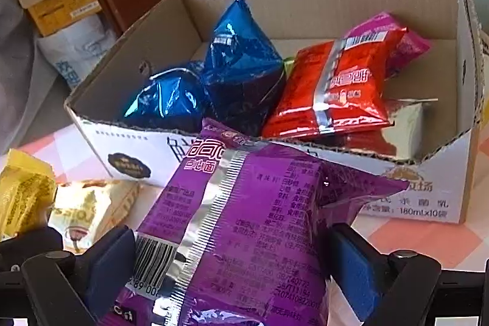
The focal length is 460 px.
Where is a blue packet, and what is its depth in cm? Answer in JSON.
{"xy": [242, 77], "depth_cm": 29.5}
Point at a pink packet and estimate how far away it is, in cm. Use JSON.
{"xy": [411, 44], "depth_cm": 33.3}
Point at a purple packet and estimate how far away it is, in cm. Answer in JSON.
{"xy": [229, 278], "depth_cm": 11.6}
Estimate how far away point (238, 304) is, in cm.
11.1
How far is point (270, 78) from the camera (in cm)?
30.4
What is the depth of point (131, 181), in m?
0.359
